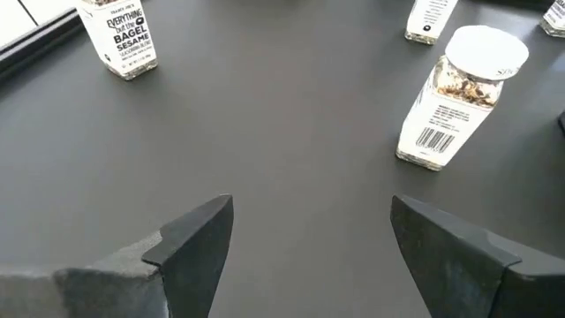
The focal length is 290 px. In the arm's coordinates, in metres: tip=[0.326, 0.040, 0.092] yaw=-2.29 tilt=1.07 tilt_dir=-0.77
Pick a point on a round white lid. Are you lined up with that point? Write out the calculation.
Round white lid: pixel (487, 51)
Going straight down, the gripper lands at: (286, 290)
Error right in the picture: about 0.117 m
Error up in the picture: about 0.113 m
Picture right, in the arm's axes = (cos(yaw), sin(yaw)) = (cos(-2.29), sin(-2.29)) = (-0.659, -0.752)
Picture up, in the arm's axes = (-sin(yaw), cos(yaw)) = (0.752, -0.659)
Move = error right * picture right + error up * picture up = 0.117 * (-0.659, -0.752) + 0.113 * (0.752, -0.659) = (0.008, -0.162) m
Goal = tip + move = (0.326, 0.040) + (0.008, -0.162) = (0.334, -0.122) m
Length of the move = sqrt(0.008^2 + (-0.162)^2) = 0.162 m
Lined up (within 0.02 m)? 0.162 >= 0.02, so no
